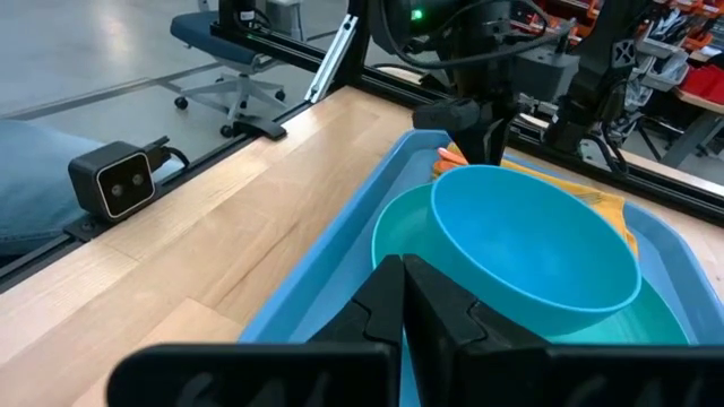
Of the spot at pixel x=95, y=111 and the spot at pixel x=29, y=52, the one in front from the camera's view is the spot at pixel x=95, y=111.
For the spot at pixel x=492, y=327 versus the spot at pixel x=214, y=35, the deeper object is the spot at pixel x=214, y=35.
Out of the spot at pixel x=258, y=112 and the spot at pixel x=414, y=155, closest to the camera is the spot at pixel x=414, y=155.
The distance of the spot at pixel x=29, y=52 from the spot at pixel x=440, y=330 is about 3064 mm.
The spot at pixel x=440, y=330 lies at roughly 67 mm from the camera.
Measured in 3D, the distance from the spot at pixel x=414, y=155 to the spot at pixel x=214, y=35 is 475 mm.
